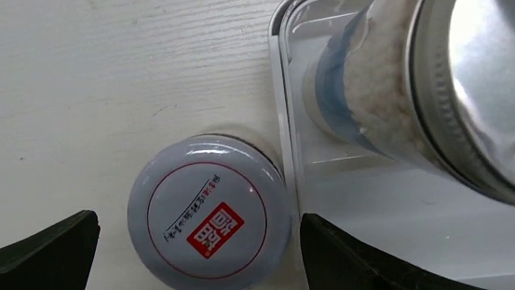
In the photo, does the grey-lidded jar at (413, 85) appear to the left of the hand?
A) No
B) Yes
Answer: A
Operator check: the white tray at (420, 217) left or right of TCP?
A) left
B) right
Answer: B
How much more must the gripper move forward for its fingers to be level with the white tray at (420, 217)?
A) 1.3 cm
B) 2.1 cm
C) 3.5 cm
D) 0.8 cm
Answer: C
